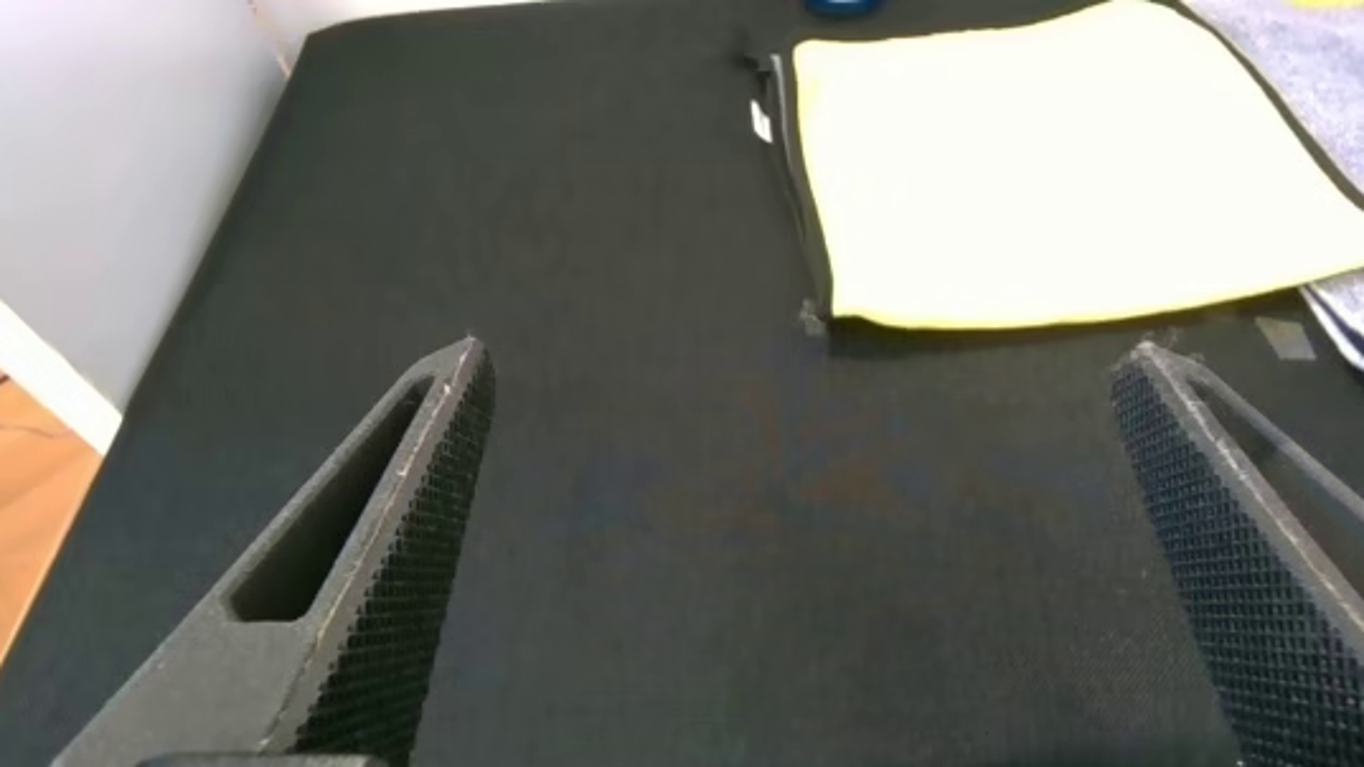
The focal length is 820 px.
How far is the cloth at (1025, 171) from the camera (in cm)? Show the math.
Physical size ≈ 28.5 cm
Edges: (813, 200), (1297, 135)
Apparent size = √((1297 − 813)² + (200 − 135)²) = 488 px
Depth = focal length × physical size / apparent size = 820 × 28.5 / 488 = 47.9 cm
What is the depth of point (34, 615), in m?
0.348
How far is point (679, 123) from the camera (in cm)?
55.8
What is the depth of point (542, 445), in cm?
39.2
